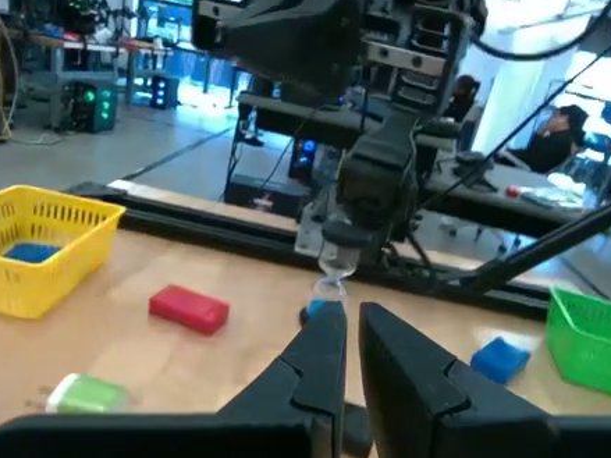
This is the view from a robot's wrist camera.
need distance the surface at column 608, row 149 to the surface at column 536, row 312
Looks like 365.6 centimeters.
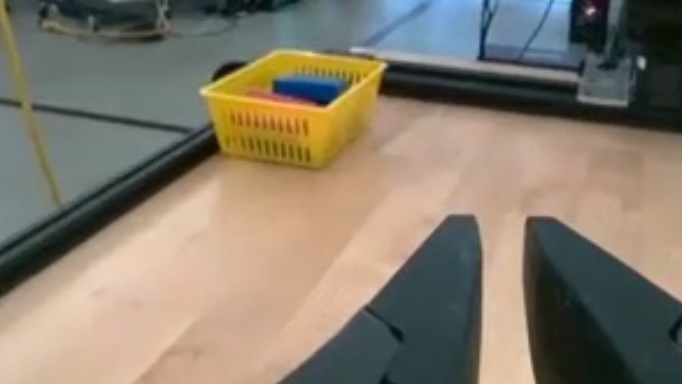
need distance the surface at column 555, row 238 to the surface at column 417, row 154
Looks like 55.7 centimeters.
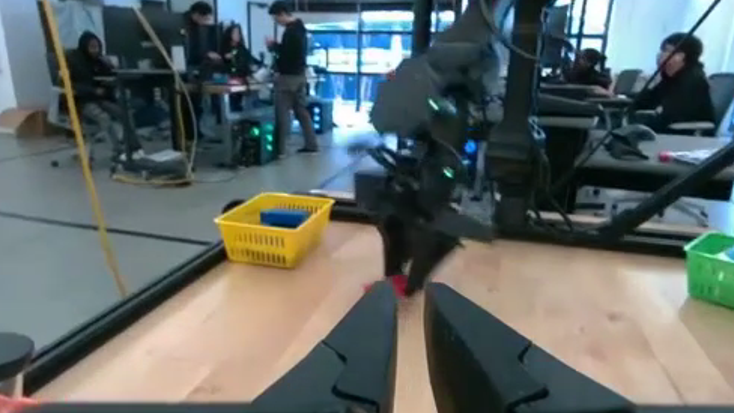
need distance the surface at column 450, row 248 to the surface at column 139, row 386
Looks like 30.7 centimeters.
